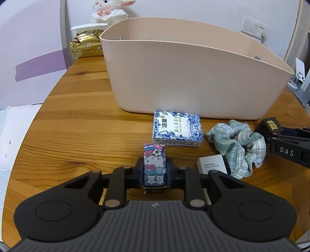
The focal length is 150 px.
Operator: Can you estimate how wide the blue-and-white tissue pack at (177, 129) actually is in centimetres?
Robot: about 6.3 cm
Operator: Which one is more in the foreground, the small cartoon-cat box at (154, 165) or the blue-and-white tissue pack at (177, 129)?
Robot: the small cartoon-cat box
